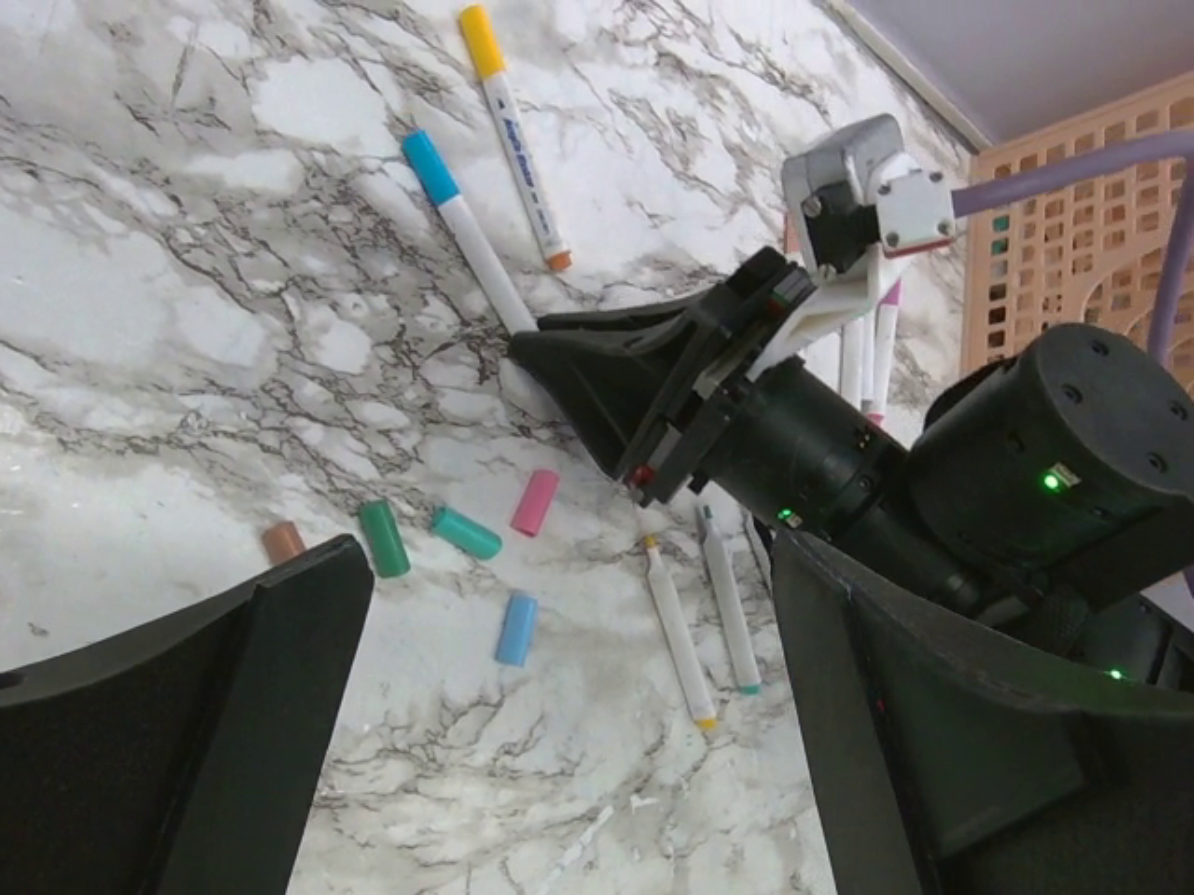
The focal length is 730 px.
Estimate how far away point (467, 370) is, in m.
0.327
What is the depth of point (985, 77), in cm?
60.2
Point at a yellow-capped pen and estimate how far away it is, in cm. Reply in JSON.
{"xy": [499, 101], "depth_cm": 33.6}
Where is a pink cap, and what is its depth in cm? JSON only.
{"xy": [541, 489], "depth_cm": 34.1}
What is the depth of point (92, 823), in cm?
6.8
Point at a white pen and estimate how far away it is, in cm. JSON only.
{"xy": [728, 595], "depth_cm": 40.8}
